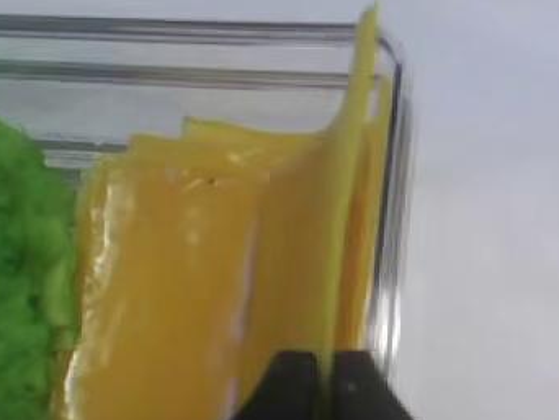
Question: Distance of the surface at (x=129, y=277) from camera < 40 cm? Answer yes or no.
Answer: Yes.

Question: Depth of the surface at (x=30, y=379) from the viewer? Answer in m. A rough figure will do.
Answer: 0.20 m.

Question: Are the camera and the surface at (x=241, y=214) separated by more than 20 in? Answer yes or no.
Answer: No.

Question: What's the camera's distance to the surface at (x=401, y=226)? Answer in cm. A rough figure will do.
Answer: 22 cm.

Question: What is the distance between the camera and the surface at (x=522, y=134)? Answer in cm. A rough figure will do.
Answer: 23 cm.

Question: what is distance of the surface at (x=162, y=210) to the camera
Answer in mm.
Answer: 209 mm.

